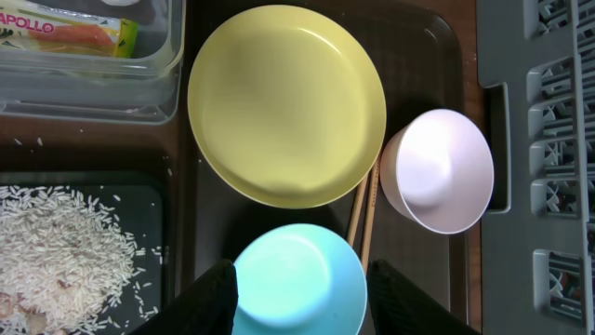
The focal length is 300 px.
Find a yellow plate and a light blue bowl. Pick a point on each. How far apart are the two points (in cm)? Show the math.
Yellow plate: pixel (288, 107), depth ≈ 28.8 cm
Light blue bowl: pixel (302, 289), depth ≈ 28.0 cm
Difference across the image ≈ 17.1 cm
Depth difference = 28.8 − 28.0 = 0.8 cm
Straight-line distance = √(difference across the image² + depth difference²) = √(17.1² + 0.8²) = 17.1 cm
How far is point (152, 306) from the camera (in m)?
0.24
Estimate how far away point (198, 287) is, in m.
0.07
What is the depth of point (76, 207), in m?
0.23
